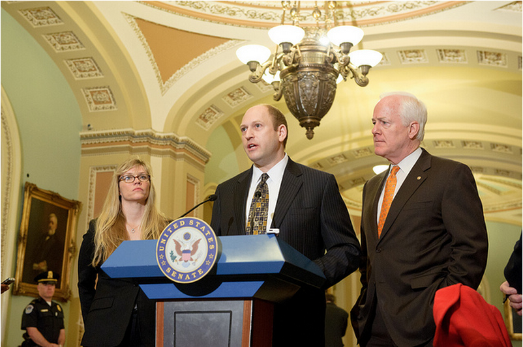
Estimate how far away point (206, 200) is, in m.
2.42
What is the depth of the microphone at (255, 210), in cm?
252.1
